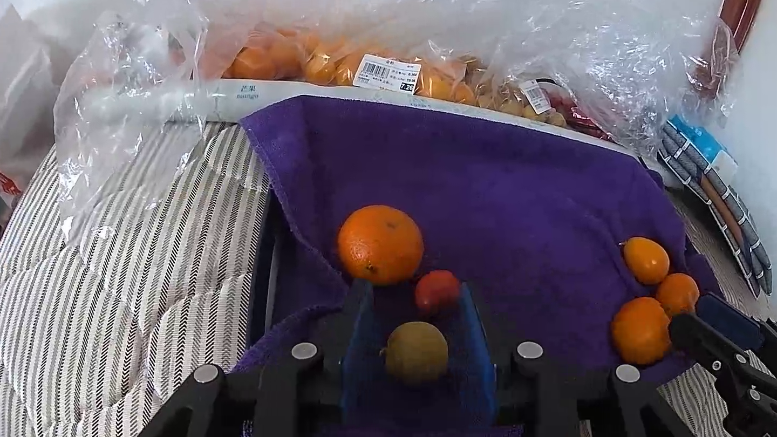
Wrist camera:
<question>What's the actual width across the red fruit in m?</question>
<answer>0.023m</answer>
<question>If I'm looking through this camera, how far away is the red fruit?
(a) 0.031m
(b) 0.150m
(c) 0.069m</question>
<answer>(b)</answer>
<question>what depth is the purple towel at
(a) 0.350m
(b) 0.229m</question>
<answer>(b)</answer>
